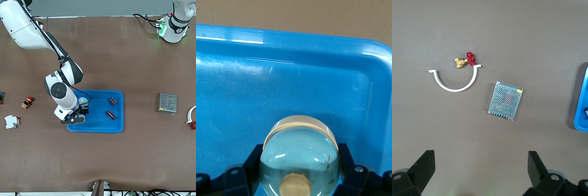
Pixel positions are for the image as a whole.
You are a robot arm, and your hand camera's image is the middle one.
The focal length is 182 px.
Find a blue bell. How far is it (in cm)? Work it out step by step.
Location: (299, 160)
Edges: (260, 155), (339, 155)
Size in pixels = 339 − 260 = 79 px
Real size ≈ 5.5 cm
Distance = focal length × real size ÷ size in pixels = 182 × 5.5 ÷ 79 = 12.7 cm
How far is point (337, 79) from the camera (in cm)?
17.0
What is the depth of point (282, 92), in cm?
17.8
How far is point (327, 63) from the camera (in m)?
0.160
